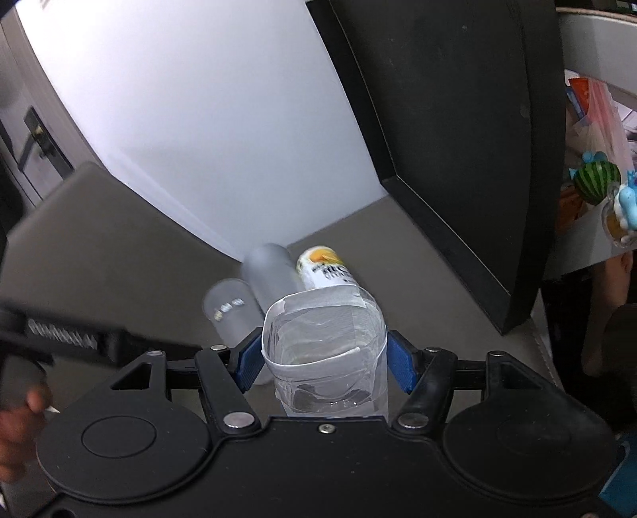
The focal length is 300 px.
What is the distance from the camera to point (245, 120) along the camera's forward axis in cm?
42.4

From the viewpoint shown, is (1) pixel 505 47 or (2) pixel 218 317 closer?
(1) pixel 505 47

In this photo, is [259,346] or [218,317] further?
[218,317]

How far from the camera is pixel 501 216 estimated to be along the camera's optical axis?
0.740ft

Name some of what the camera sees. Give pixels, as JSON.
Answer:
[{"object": "clear plastic cup", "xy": [327, 354]}, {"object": "shelf", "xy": [600, 50]}]

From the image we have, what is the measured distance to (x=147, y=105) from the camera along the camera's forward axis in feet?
1.250

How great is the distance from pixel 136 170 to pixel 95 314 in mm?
296

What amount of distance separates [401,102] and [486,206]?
0.557ft

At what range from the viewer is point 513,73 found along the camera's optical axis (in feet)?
0.412

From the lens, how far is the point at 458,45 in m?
0.157

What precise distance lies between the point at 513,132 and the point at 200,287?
1.589ft

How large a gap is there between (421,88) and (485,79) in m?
0.109

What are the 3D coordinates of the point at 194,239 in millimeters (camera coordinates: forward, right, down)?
(515, -252, -50)

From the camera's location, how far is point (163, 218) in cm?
47.6

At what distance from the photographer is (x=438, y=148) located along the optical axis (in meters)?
0.290

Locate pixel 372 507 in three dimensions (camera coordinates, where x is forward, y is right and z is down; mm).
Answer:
(34, 7, 38)

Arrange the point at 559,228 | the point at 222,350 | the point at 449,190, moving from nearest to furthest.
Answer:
the point at 222,350 < the point at 559,228 < the point at 449,190

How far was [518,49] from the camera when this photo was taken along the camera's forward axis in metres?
0.107
